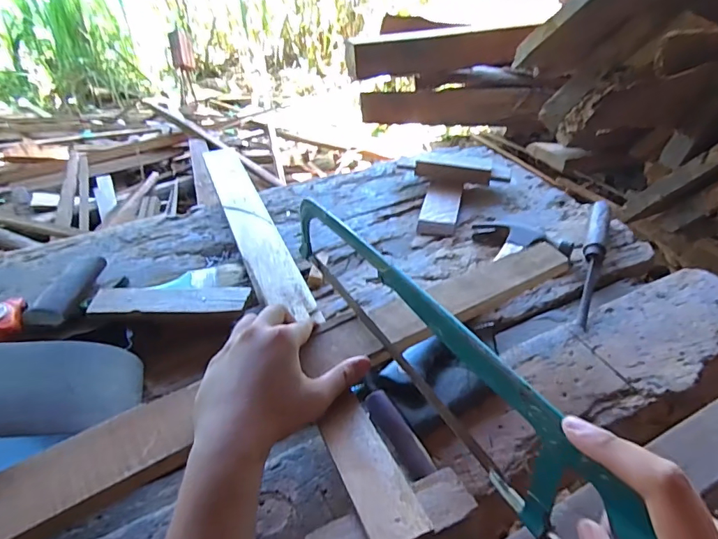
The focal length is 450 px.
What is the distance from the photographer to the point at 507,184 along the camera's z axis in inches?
30.12

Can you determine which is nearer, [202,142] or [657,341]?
[657,341]

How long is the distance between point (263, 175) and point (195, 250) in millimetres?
1051

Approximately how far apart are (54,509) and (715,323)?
0.656 meters

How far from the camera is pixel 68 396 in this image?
1.334 feet

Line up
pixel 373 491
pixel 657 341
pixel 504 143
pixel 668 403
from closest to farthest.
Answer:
pixel 373 491 < pixel 668 403 < pixel 657 341 < pixel 504 143

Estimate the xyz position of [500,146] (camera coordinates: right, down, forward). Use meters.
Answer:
(0.806, -0.697, 2.576)

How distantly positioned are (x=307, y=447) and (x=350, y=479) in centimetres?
10.7

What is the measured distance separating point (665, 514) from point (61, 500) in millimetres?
377

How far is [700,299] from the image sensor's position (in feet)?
1.783

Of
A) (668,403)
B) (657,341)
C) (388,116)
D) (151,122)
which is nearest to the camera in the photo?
(668,403)

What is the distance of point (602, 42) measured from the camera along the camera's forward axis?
44.12 inches

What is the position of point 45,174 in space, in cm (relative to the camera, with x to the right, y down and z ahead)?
(-113.3, -34.1, 163.2)

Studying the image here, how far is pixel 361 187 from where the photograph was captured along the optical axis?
0.776m

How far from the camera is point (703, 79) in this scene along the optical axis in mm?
954

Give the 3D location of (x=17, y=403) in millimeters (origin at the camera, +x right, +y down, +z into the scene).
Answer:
(-292, 115, 387)

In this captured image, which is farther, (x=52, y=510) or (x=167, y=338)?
(x=167, y=338)

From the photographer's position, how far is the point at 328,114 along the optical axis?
8.223 ft

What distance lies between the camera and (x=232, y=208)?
0.677m

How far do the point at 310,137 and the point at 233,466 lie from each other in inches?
87.18

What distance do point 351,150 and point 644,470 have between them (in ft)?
6.820

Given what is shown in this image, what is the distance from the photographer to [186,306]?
51.7 cm

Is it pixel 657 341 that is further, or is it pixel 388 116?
pixel 388 116
